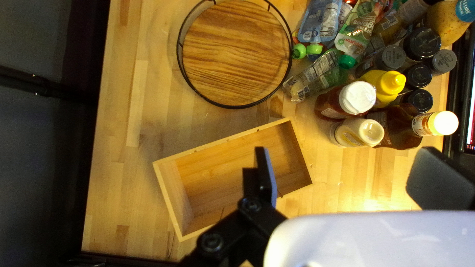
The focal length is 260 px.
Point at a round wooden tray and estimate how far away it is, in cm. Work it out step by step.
Location: (236, 44)
Edges: (193, 22), (278, 86)
Span in the image = sqrt((278 - 193)**2 + (86 - 22)**2) = 106 px
True span ~ 22.8 cm
Distance = focal length * true span / span in the image = 260 * 22.8 / 106 = 55.9 cm
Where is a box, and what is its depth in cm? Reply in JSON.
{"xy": [200, 172], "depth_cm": 56.2}
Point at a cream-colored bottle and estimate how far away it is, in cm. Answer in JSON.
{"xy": [357, 133], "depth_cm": 44.0}
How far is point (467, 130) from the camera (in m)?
0.551
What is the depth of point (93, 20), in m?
0.779
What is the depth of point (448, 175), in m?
0.123
